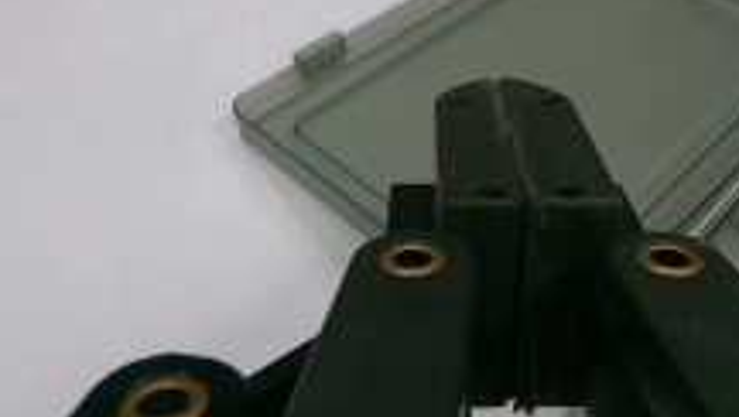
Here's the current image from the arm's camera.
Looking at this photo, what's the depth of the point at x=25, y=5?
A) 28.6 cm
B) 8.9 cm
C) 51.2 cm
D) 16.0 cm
A
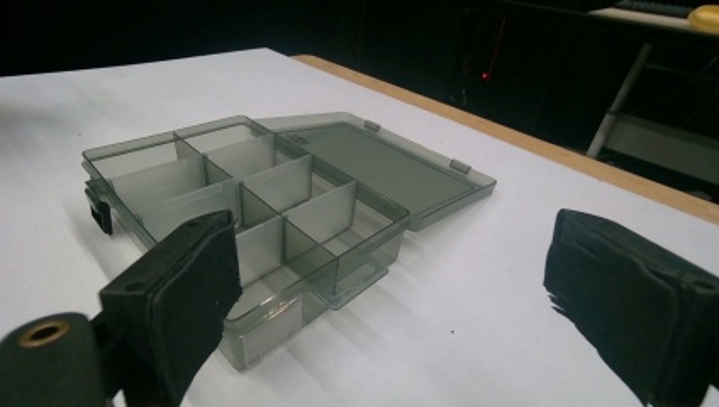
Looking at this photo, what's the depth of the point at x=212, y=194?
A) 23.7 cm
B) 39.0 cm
A
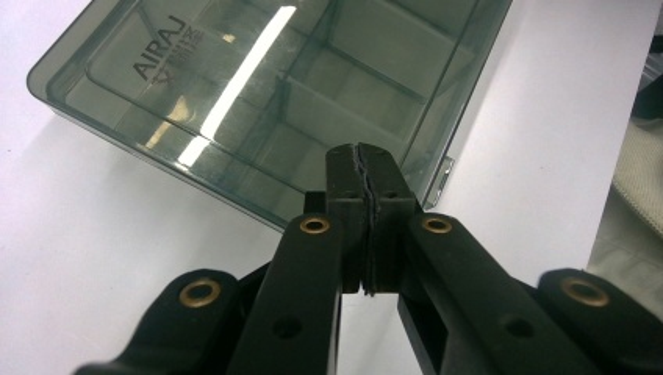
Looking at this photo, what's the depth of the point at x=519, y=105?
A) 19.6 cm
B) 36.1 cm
A
